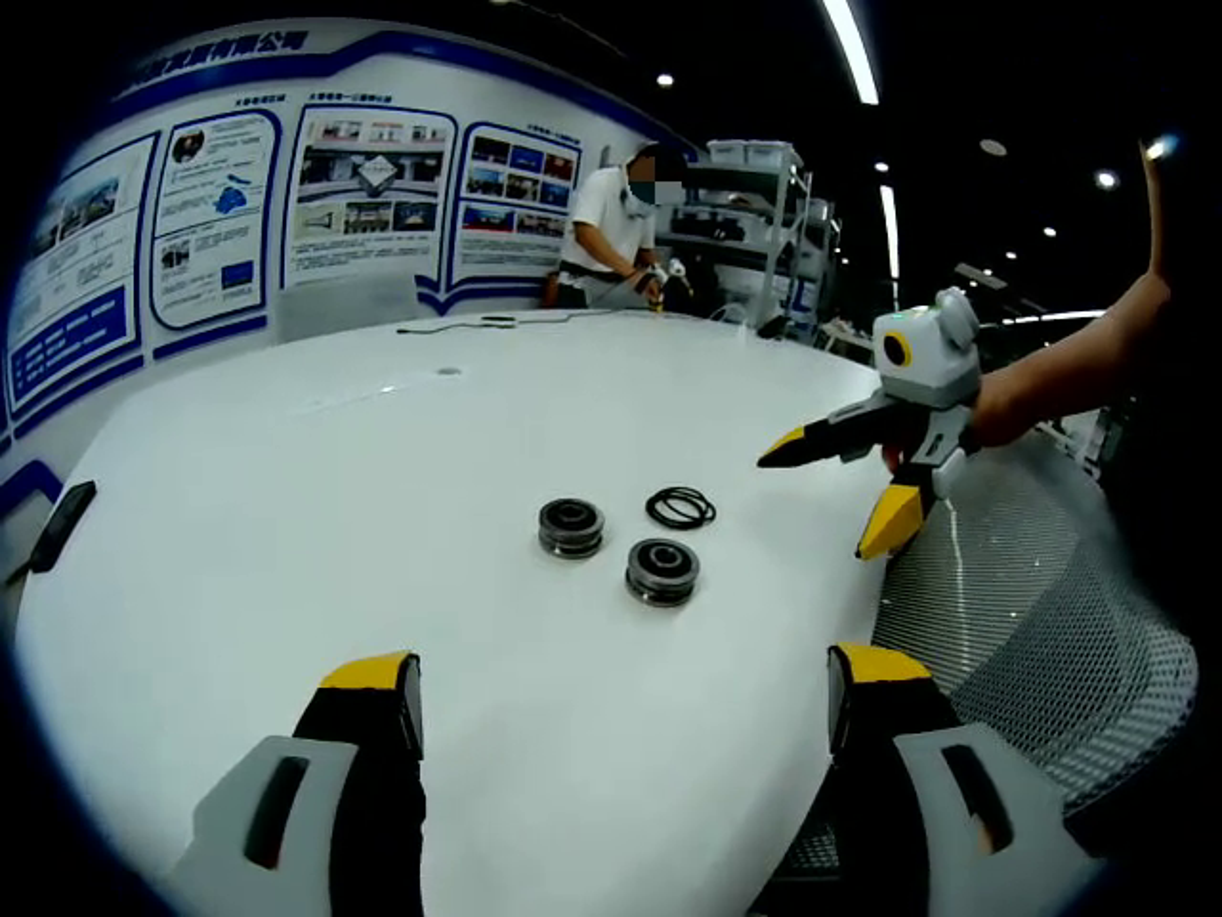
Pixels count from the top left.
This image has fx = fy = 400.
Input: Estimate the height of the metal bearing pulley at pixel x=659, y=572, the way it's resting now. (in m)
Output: 0.020
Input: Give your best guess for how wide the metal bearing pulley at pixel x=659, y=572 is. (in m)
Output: 0.040
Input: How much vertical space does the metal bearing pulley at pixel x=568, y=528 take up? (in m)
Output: 0.020
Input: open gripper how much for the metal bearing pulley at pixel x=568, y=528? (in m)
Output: 0.038
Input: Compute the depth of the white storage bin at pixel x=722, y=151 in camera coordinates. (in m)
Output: 2.086
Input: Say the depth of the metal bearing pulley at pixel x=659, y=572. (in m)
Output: 0.216
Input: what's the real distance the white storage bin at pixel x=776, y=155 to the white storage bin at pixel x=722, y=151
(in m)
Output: 0.416
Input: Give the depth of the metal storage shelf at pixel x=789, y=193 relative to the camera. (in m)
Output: 2.114
